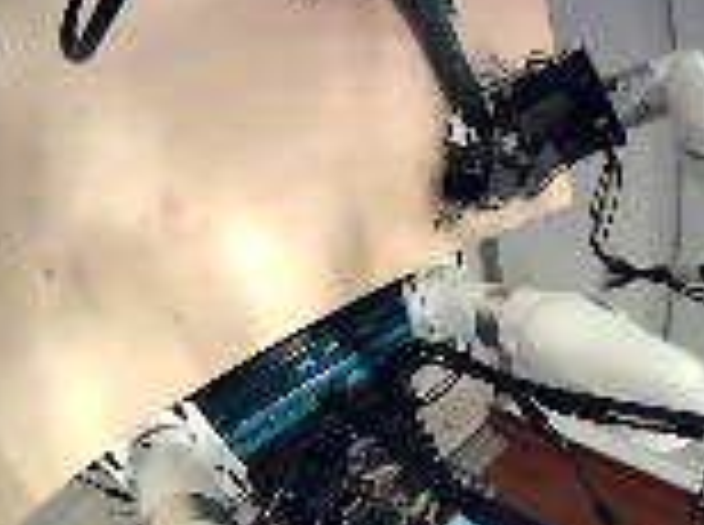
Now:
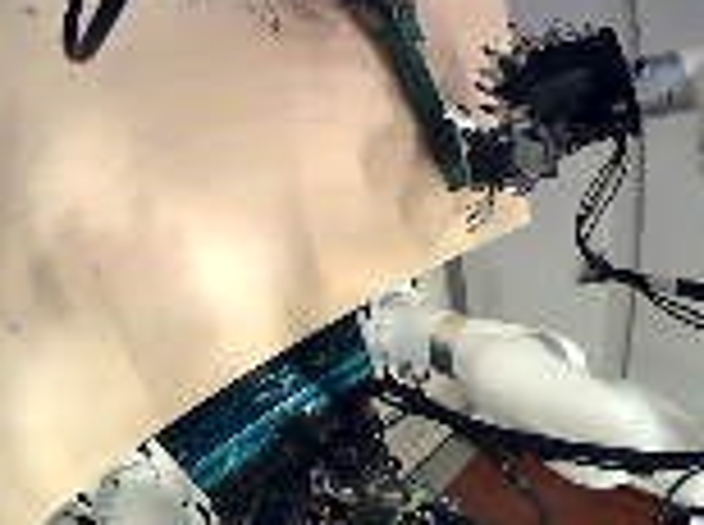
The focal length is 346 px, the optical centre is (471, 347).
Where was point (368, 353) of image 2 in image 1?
[410, 325]
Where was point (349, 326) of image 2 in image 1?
[393, 295]
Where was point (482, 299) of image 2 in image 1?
[517, 284]
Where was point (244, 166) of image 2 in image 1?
[288, 130]
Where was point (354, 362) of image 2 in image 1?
[396, 333]
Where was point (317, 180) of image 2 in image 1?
[360, 146]
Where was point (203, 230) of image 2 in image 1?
[247, 191]
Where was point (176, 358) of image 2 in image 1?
[216, 318]
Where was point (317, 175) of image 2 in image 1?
[360, 142]
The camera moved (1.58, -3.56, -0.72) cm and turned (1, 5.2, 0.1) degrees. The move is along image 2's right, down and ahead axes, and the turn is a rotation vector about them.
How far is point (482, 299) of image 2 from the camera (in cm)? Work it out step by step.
In image 1: (517, 284)
Lens distortion: small
Without the rotation = (517, 284) rotated by (-1, -5.2, -0.1) degrees = (485, 291)
Shift in y = 291 − 299 = -8 px, too small to triangulate
Estimated depth ≈ 156.9 cm
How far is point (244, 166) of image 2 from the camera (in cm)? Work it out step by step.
In image 1: (288, 130)
Lens distortion: too large to triangulate
Estimated depth ≈ 29.3 cm
